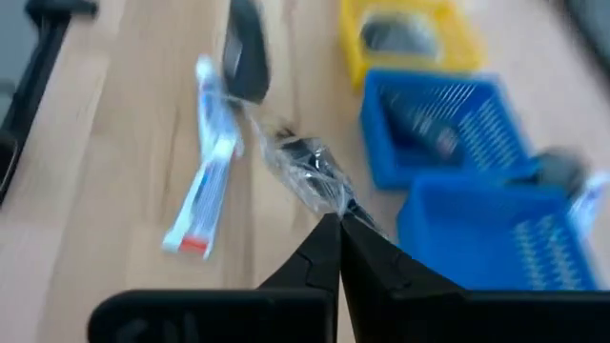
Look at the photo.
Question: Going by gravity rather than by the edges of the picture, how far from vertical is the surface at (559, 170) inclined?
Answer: 85°

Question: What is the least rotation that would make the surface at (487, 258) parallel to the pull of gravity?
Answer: 88°

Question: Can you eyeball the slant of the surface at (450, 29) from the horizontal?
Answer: 77°

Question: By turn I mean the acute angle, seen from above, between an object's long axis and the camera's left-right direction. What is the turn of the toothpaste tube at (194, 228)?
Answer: 89°

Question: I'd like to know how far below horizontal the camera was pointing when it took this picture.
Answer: 61°

